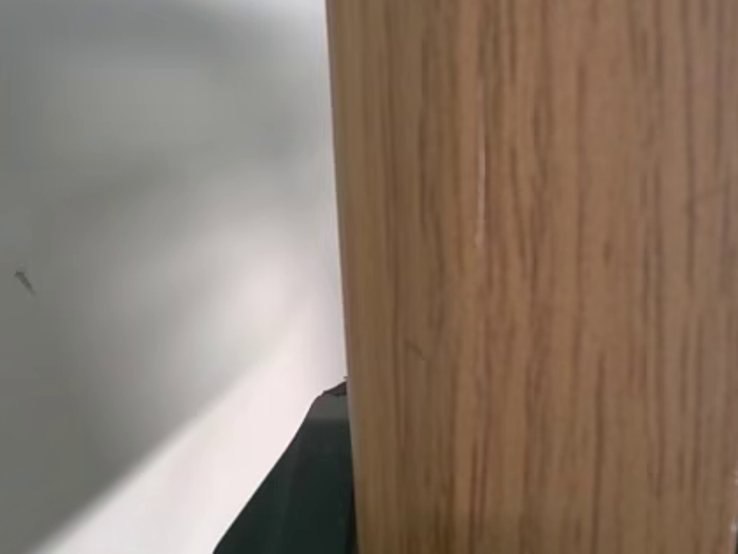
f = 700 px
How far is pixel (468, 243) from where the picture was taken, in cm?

Estimated at 5.3cm.

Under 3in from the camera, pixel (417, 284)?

yes

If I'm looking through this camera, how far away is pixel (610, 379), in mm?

Around 53mm.

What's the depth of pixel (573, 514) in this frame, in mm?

About 53mm from the camera.

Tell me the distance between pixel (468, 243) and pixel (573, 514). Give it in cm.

Best guess: 2.3cm.

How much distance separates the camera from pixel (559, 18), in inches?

About 2.1in.

